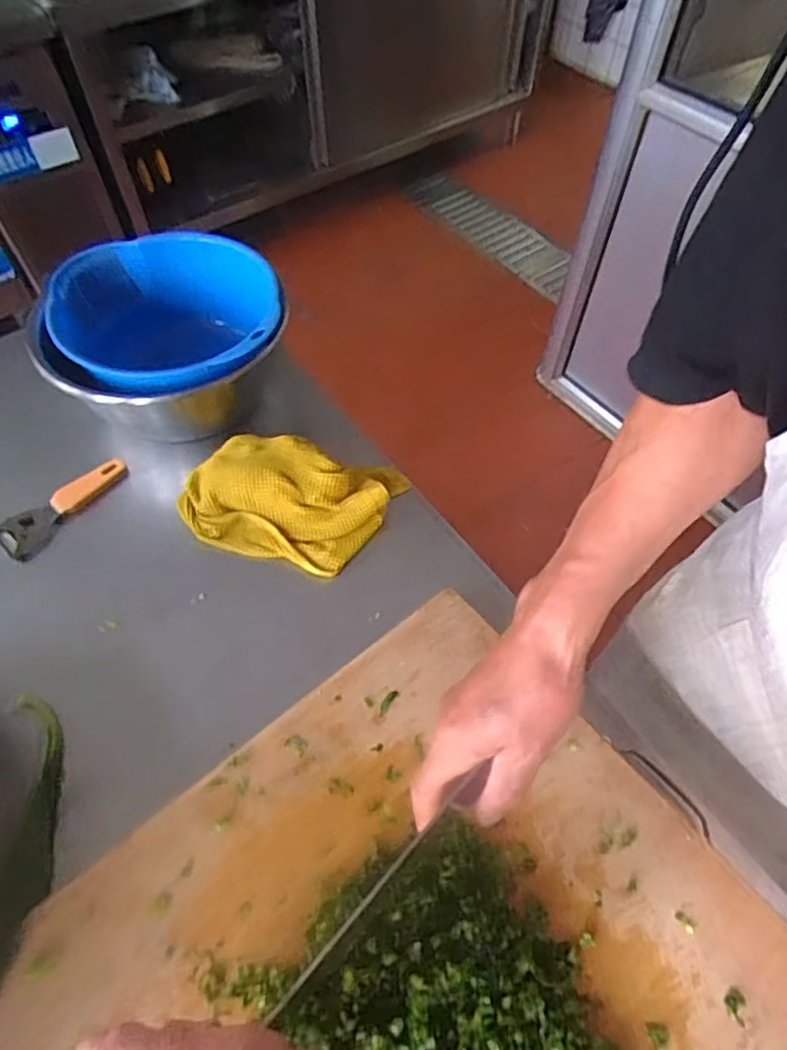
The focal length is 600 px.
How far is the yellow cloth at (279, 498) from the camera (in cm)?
63.9
